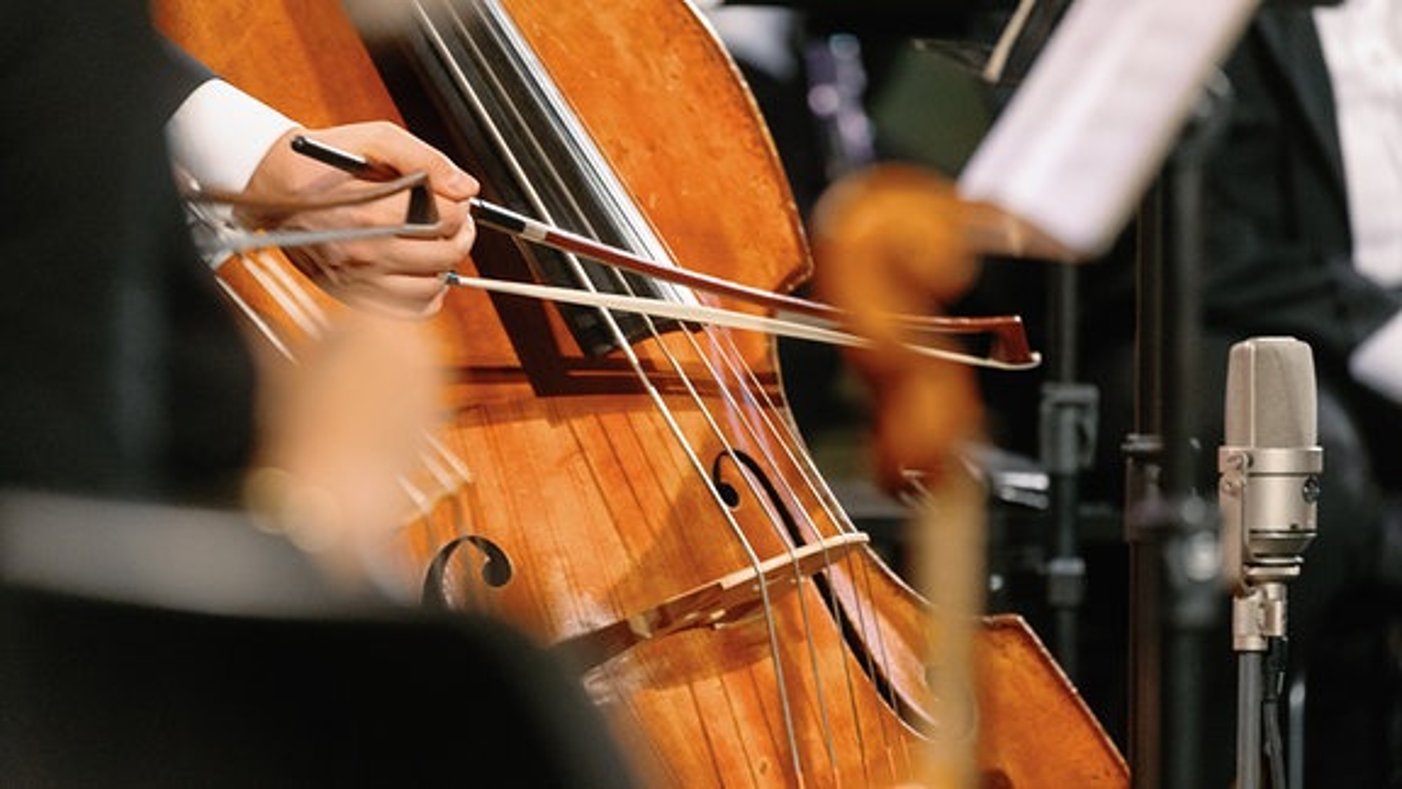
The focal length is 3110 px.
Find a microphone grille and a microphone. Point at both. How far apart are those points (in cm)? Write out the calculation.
Microphone grille: at (1271, 393), depth ≈ 213.2 cm
Microphone: at (1269, 473), depth ≈ 212.9 cm
Offset across the image ≈ 5.5 cm
Depth offset = 213.2 - 212.9 = 0.3 cm
Total distance = sqrt(offset across the image^2 + depth offset^2) = sqrt(5.5^2 + 0.3^2) = 5.5 cm
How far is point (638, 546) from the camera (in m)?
1.864
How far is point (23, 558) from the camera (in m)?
1.271
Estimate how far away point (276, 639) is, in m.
1.274
